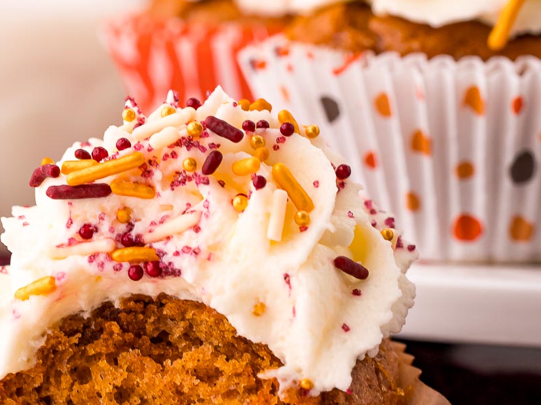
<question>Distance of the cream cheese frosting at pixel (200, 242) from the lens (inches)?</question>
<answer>Around 11.3 inches.</answer>
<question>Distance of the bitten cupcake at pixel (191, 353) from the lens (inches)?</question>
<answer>Around 11.4 inches.</answer>
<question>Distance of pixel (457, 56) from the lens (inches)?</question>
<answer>Around 14.2 inches.</answer>
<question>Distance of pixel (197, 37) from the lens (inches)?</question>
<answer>Around 15.7 inches.</answer>
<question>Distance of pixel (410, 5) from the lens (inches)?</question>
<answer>Around 14.2 inches.</answer>
